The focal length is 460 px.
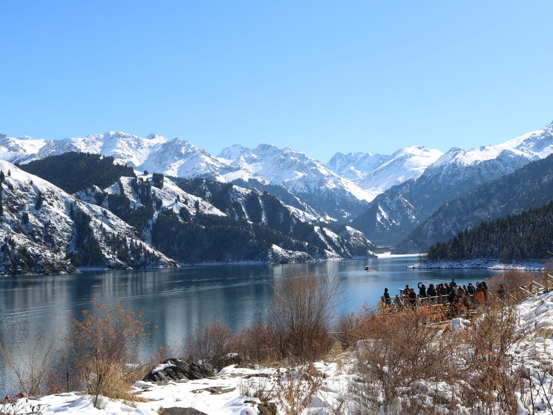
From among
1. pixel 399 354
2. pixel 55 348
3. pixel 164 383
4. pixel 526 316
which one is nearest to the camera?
pixel 399 354

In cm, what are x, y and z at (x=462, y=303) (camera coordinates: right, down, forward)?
(1255, 648, 3050)

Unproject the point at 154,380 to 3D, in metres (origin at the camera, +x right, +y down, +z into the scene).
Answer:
(-4.67, 6.62, 17.58)

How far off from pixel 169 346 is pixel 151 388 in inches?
1196

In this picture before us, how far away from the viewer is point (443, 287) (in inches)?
1249

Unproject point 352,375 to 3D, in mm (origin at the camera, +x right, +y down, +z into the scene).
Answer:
(2433, 5362, 14458)

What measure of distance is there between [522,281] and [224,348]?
2971 cm

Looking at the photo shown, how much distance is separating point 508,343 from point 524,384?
4.39ft

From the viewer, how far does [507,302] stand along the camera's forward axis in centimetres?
1860

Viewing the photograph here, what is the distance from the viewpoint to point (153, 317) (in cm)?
7003

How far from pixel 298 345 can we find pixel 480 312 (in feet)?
27.9

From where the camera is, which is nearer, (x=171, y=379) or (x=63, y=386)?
(x=171, y=379)

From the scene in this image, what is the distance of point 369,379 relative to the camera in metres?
13.1

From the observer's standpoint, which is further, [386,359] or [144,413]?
[386,359]

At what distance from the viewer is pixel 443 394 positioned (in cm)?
1197

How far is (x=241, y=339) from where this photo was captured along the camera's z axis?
3914cm

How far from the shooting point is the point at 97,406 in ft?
37.1

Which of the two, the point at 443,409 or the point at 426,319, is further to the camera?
the point at 426,319

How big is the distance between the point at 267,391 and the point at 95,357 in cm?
663

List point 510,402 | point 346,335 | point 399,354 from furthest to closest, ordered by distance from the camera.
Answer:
point 346,335 → point 399,354 → point 510,402

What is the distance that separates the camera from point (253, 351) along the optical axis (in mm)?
26380

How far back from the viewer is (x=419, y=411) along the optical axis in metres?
11.3

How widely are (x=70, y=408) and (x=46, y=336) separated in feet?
165
